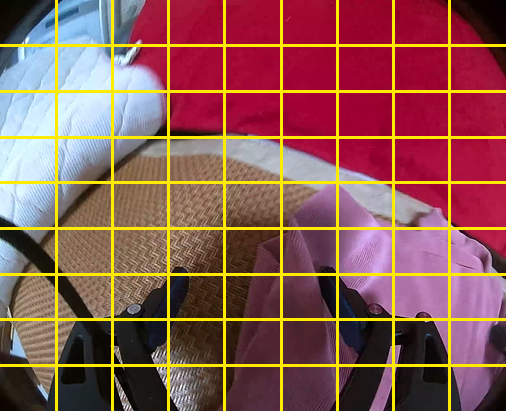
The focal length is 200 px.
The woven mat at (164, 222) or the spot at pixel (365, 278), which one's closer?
spot at pixel (365, 278)
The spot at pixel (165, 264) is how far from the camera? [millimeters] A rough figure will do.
138
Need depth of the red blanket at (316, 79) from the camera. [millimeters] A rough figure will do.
179
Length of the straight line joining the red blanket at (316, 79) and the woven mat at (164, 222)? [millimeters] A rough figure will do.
229
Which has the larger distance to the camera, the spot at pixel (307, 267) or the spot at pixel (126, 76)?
spot at pixel (126, 76)
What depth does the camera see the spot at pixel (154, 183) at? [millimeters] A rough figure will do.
192
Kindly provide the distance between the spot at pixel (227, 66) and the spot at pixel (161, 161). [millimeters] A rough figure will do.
154
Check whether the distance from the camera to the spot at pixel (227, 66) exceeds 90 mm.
Yes.
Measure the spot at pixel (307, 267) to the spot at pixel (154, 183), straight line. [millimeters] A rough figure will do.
176
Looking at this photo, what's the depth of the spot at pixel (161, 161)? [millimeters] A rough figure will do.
216
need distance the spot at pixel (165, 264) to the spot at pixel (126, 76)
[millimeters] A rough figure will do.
278
